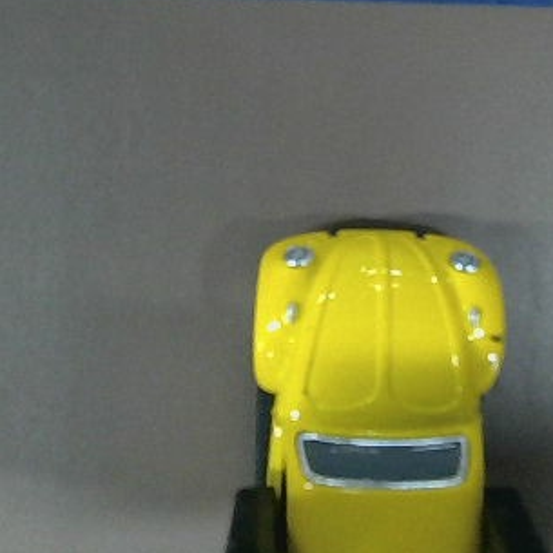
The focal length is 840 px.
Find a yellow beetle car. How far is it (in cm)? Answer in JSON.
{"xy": [378, 321], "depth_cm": 14.8}
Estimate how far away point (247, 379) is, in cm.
18.3
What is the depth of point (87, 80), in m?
0.177
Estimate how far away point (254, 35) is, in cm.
17.7
